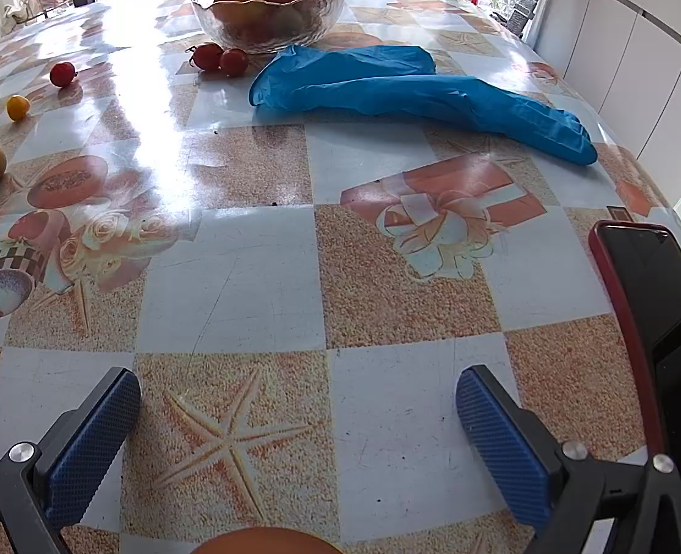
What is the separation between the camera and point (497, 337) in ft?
0.42

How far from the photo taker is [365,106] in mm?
191

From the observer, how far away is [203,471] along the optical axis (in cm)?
9.5

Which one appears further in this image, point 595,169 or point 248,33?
point 248,33

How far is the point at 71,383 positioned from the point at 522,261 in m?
0.18

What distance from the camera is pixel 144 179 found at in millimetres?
160

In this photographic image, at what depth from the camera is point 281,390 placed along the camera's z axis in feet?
0.37

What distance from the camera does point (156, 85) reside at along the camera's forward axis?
0.21 meters

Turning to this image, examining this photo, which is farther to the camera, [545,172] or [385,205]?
[545,172]

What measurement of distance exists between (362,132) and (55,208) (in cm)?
16.6

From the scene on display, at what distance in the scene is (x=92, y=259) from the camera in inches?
5.19

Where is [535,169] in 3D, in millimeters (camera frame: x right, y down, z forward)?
(113, -59, 189)

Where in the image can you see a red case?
(673, 354)

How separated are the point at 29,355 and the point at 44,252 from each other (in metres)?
0.05

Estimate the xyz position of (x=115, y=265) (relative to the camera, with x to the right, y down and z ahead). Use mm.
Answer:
(-89, -4, 131)

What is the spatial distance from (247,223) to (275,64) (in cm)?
11.3

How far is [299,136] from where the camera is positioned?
0.18 m

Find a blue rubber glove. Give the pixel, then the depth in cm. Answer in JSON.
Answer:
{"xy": [403, 90], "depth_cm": 18.7}

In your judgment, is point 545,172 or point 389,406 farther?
point 545,172
